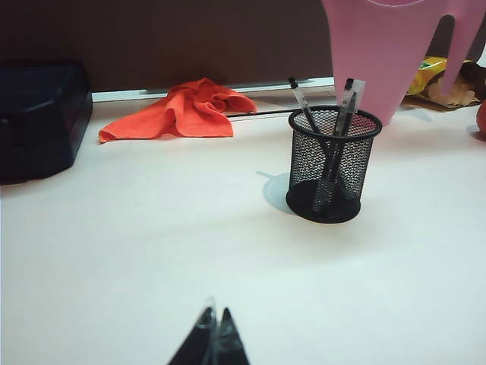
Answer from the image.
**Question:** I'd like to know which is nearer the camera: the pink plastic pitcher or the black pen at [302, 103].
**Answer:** the black pen

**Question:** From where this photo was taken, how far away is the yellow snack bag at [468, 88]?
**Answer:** 67.6 cm

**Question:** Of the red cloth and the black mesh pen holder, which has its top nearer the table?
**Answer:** the red cloth

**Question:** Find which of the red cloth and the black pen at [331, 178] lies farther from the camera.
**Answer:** the red cloth

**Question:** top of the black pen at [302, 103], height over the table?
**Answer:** 12.8 cm

